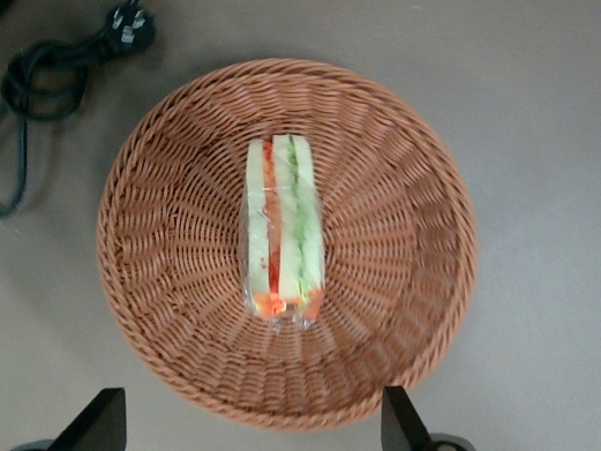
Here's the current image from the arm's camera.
**More than 20 cm between the camera and pixel (288, 29)? Reply YES or NO.**
YES

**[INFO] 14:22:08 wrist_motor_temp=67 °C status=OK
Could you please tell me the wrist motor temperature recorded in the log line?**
67 °C

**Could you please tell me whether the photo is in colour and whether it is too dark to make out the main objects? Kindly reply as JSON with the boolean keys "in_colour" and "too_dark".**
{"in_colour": true, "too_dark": false}

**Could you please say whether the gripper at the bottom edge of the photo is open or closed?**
It is open.

**Which is closer: pixel (534, 373), the sandwich near (283, 227)?**
sandwich near (283, 227)

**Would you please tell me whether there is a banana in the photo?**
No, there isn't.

